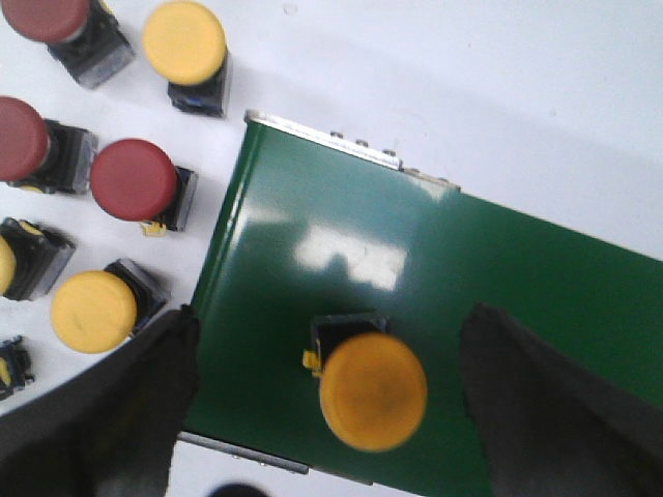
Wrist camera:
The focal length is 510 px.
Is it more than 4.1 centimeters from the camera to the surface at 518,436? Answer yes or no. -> yes
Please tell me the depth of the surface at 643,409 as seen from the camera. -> around 7.3 centimeters
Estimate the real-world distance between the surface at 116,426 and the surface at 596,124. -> around 34.4 centimeters
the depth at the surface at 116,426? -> around 7.8 centimeters
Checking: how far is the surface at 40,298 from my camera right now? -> around 30.3 centimeters
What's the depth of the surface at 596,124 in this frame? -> around 33.6 centimeters
